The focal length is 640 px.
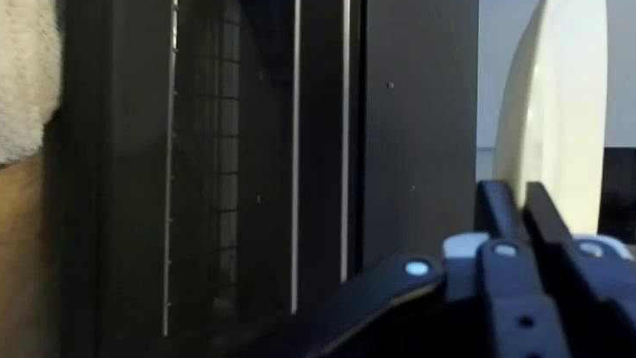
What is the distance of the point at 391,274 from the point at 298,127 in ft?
0.692

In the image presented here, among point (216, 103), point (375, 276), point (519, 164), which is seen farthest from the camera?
point (216, 103)

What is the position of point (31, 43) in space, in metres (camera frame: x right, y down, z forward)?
(-0.163, -0.079, 0.385)

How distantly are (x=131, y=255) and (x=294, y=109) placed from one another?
14.4 cm

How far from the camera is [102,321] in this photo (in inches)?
15.82

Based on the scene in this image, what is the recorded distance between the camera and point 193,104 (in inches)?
14.51

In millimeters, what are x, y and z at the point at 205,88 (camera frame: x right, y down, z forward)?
(-62, -51, 364)

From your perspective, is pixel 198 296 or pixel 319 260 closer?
pixel 319 260

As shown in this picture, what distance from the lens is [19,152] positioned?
0.386m

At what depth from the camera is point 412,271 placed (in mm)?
118

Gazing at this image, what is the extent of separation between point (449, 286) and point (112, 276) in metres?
0.314

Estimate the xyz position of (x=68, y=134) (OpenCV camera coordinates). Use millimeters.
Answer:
(-149, -28, 406)

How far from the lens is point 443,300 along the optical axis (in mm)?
121

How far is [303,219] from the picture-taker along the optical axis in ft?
1.062

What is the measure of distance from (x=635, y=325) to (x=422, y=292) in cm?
3.7

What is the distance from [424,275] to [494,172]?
6.3 cm

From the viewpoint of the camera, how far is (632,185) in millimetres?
1685

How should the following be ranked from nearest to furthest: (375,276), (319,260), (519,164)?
(375,276), (519,164), (319,260)

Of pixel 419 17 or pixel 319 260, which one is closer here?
pixel 319 260

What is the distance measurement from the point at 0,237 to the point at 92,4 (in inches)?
5.64

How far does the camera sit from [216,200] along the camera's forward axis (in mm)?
365

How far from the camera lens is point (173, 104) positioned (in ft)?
1.230

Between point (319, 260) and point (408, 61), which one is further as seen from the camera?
point (408, 61)
